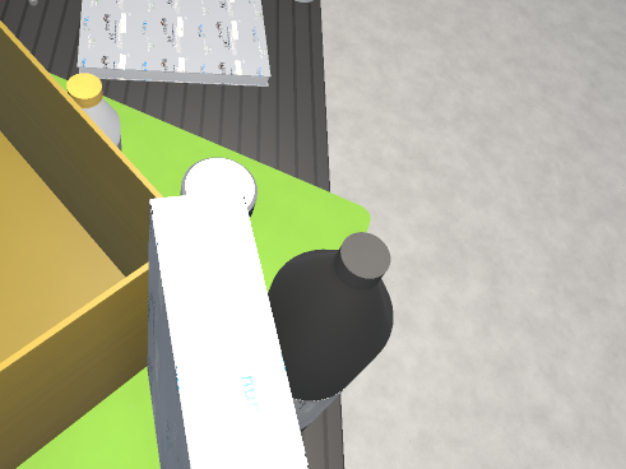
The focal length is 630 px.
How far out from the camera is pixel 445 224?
5.355ft

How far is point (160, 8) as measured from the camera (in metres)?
0.82

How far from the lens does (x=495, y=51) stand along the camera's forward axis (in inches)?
79.12

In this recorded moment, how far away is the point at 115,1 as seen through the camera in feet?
2.66

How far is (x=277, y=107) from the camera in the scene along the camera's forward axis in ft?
2.66

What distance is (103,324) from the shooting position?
1.452 ft

